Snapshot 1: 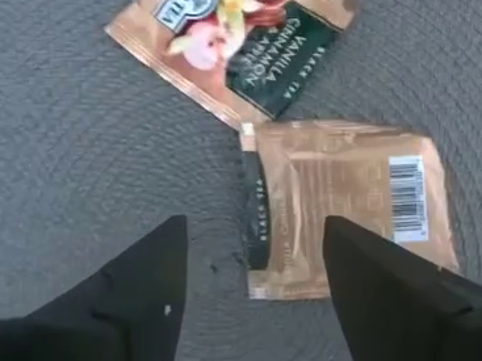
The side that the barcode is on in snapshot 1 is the right.
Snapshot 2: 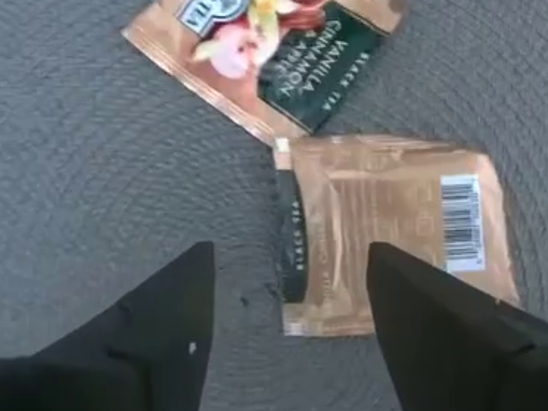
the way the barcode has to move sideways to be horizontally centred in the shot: left.
